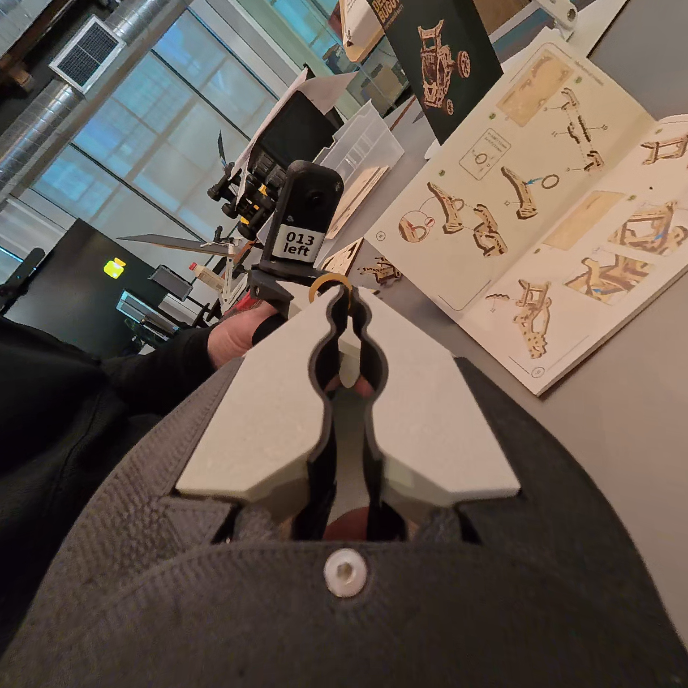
Operator: Estimate the distance from the camera to the point at <326, 150>.
Robot: It's about 0.756 metres away.
Operator: How far from the camera would you say the point at <137, 210> is?
Robot: Close to 4.640 metres.
Operator: How far does the point at <425, 363> lie from the point of view of this shot?
Robot: 0.093 metres.
Operator: Does the point at <150, 111> lie beyond 6 metres of the camera? Yes or no?
Robot: No.
Operator: depth from camera for the point at <294, 401>
Robot: I'd say 0.083 metres.
Operator: i need the depth for the point at <46, 541>
Robot: Close to 0.206 metres.
Operator: how far away is the point at <26, 460> from the camera in this shot
Robot: Somewhere near 0.238 metres.
Operator: What's the 3D distance the point at <46, 541> to the point at <326, 150>?
Robot: About 0.773 metres.
